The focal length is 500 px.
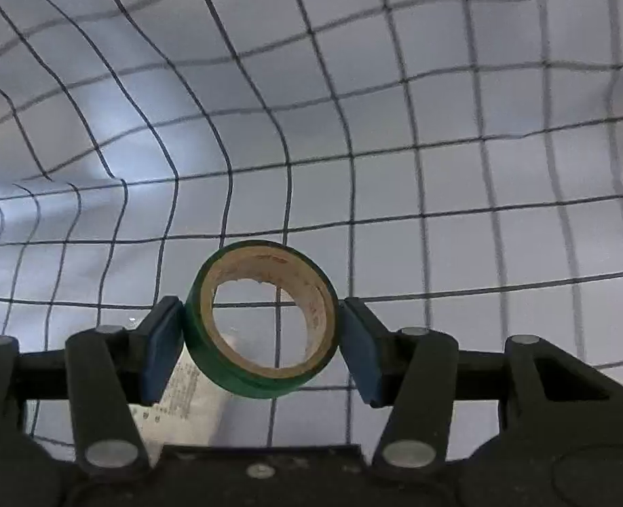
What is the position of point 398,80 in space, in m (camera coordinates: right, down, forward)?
(0.038, -0.072, 0.205)

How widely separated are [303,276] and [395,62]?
11.2cm

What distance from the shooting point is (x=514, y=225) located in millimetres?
212

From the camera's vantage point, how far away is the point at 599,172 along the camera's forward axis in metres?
0.207

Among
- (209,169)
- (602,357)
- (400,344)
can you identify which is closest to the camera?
(400,344)

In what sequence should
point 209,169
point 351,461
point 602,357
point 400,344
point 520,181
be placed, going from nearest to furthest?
point 351,461 → point 400,344 → point 602,357 → point 520,181 → point 209,169

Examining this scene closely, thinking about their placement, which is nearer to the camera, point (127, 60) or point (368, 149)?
point (127, 60)

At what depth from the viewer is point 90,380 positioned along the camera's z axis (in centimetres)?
7.4

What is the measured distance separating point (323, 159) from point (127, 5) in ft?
0.390

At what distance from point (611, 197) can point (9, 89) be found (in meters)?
0.286

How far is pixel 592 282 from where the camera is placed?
0.631 feet

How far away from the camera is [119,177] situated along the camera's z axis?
255 mm

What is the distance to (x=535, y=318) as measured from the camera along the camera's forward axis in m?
0.193

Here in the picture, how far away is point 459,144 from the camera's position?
0.758ft

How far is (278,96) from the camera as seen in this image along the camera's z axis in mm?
214

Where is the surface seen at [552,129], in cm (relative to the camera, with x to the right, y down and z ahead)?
(11.3, -5.4, 21.3)

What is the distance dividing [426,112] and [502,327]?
10.0 centimetres

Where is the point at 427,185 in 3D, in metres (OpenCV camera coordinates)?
(0.054, -0.030, 0.230)

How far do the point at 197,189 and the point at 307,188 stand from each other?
0.061 meters

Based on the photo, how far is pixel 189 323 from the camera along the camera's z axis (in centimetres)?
12.2

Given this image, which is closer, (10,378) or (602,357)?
(10,378)

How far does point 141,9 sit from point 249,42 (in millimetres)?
45
